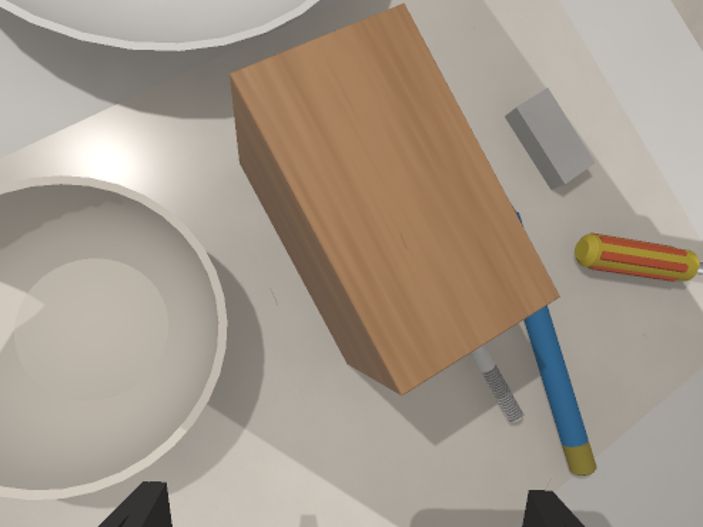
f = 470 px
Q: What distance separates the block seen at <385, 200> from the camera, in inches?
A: 5.3 in or so.
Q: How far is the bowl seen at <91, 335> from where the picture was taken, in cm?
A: It's about 18.8 cm away.
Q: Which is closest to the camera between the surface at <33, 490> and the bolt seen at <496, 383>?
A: Closer: the surface at <33, 490>
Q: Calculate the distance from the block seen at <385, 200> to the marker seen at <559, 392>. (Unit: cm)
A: About 14.3 cm.
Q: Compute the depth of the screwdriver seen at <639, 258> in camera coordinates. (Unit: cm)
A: Somewhere near 22.6 cm.
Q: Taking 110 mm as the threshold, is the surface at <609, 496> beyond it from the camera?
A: yes
